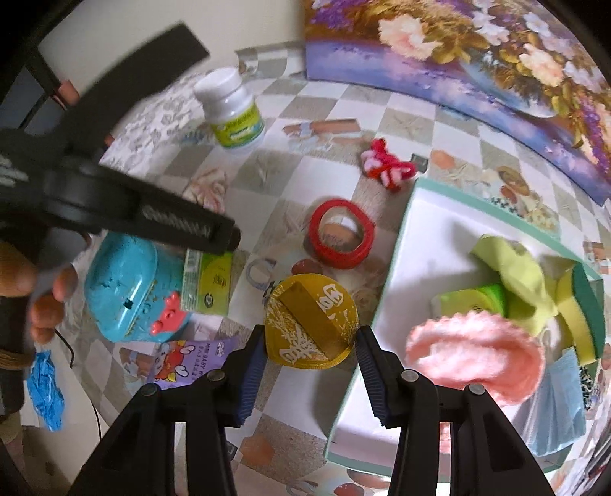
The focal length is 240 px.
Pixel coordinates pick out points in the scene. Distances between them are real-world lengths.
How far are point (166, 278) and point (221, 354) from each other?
7.4 cm

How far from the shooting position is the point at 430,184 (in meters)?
0.172

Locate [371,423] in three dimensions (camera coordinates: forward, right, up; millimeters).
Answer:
(148, 48, -120)

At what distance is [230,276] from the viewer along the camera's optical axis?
0.650 feet

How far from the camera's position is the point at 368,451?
14.0cm

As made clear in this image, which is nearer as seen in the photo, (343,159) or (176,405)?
(176,405)

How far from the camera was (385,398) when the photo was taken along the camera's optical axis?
68mm

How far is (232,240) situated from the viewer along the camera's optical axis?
0.167 metres

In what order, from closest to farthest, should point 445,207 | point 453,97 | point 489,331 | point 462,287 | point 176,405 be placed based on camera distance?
point 176,405 → point 489,331 → point 462,287 → point 445,207 → point 453,97

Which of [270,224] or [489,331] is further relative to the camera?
[270,224]

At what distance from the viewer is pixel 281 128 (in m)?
0.257

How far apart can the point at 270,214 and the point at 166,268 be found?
0.361ft

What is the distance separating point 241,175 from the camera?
0.790 ft

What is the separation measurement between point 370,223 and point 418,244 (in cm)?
4.7

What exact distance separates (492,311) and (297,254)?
16.7cm

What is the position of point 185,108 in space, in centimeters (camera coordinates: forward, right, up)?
(33.1, -24.3, 31.3)

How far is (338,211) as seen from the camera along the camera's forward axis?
0.208 m

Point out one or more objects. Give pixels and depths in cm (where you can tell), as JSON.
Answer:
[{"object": "tray", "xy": [404, 237]}, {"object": "green cloth", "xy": [512, 267]}, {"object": "pink fluffy cloth", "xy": [477, 355], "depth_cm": 11.4}, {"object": "sponge", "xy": [580, 305]}, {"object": "round yellow packet", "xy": [311, 324], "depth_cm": 11.3}]
